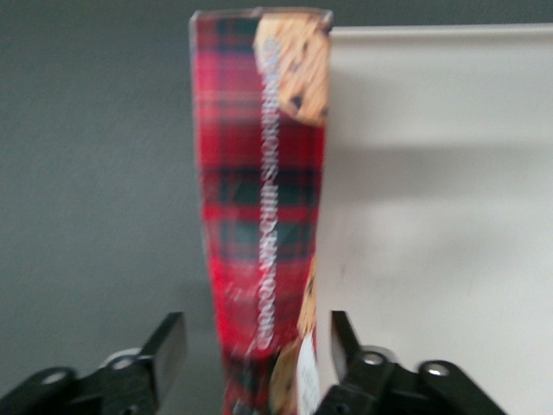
**Compute the depth of the box at <260, 173> in camera coordinates. I need it in cm. Roughly is fine. Digits only.**
11

**Please give distance of the surface at <111, 248> from the tray at <433, 216>. I need it in cm. Roughly is fine. Digits only.**
16

**Depth order question: does the surface at <143, 365> come after the surface at <347, 155> going away from the camera? (Y/N)**
N

**What is the distance between the camera and the tray at <433, 216> in cm? Roughly is fine. Digits only.**
17

**So how far away from us is the surface at <421, 87> in this picture in cm? Roughly is fine. Digits only.**
15

